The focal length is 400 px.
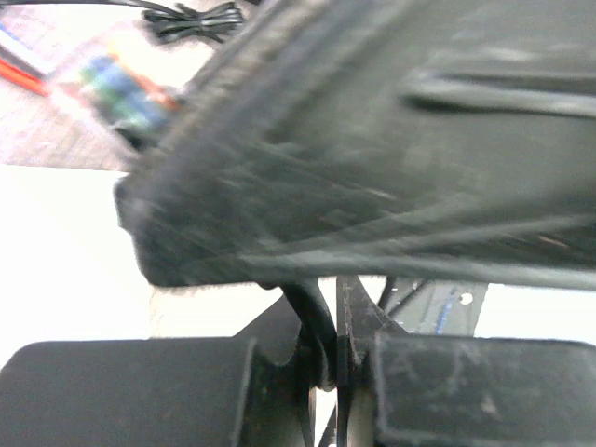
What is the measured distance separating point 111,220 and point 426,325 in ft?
0.805

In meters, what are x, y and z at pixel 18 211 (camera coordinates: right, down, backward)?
(-0.136, -0.006, -0.206)

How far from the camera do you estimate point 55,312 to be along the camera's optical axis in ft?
0.631

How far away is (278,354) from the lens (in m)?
0.070

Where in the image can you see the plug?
(117, 88)

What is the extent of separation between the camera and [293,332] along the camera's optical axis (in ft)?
0.278

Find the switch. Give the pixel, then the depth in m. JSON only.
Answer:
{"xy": [47, 250], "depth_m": 0.192}

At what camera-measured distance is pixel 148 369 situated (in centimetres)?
3.4

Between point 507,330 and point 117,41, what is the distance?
395mm

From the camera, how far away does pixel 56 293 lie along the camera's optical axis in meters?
0.193

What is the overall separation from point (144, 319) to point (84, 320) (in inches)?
1.05

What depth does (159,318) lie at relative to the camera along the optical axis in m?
0.234

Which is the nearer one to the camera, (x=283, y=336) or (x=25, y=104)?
(x=283, y=336)

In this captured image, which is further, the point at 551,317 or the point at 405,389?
the point at 551,317

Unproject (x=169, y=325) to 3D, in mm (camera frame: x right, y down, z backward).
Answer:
(-73, 59, -237)

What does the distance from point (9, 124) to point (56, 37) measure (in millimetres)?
51

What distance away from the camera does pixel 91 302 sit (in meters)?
0.199

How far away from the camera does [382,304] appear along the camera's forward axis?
0.308 meters

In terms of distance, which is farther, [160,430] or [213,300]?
[213,300]
